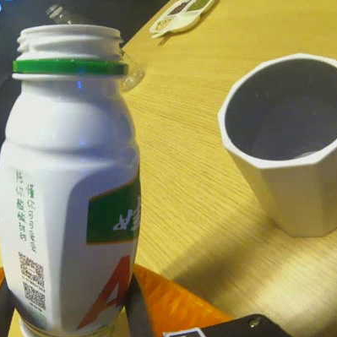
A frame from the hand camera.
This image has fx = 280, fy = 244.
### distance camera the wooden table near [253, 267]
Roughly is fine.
It's about 21 centimetres away.

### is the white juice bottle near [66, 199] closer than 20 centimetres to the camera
Yep

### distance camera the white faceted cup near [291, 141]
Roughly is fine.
About 21 centimetres.

